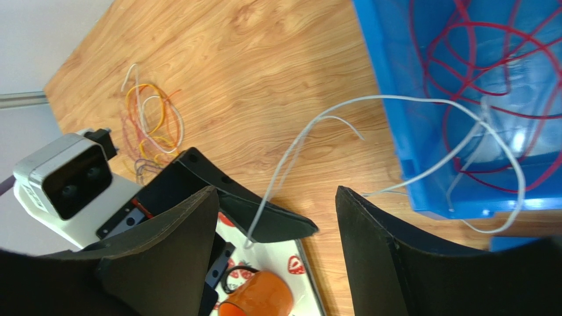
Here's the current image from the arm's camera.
the blue bin at pixel [414, 117] lateral displacement from the fingertips ... 3.8 in to the right
forward reach from the gripper tips to the blue bin at pixel [414, 117] ... 2.6 in
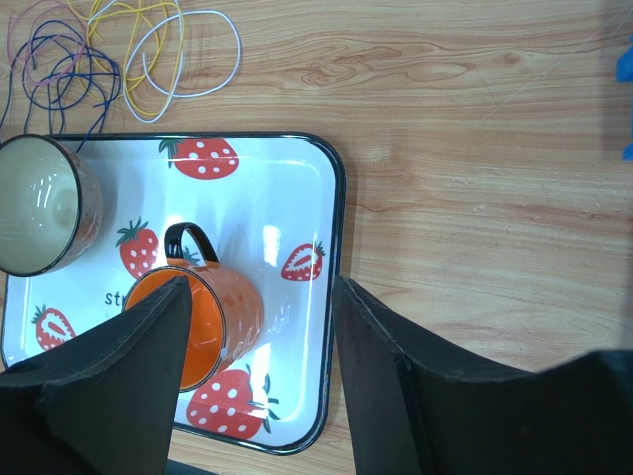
the orange mug lateral displacement from the fingertips ... 0.9 in to the left
forward reach from the gripper tips to the strawberry tray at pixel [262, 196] ... 7.2 in
